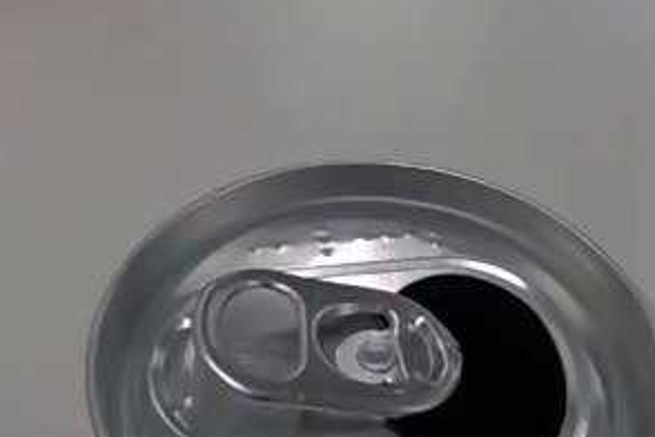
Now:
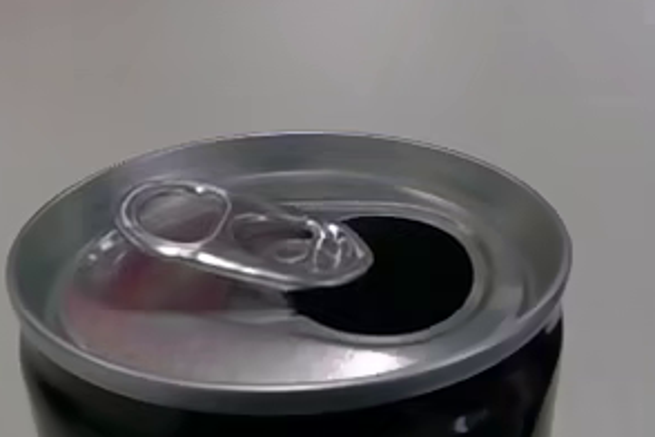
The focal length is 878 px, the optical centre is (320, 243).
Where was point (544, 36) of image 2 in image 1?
out of view
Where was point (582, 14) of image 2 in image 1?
out of view
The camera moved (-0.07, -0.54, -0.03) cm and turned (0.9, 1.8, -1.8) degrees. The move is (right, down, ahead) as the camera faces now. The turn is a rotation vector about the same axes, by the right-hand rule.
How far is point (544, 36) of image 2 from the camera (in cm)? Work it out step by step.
In image 1: out of view, so can't triangulate
Depth by eye ≈ 35.2 cm
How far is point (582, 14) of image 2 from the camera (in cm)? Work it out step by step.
In image 1: out of view, so can't triangulate
Depth by eye ≈ 37.0 cm
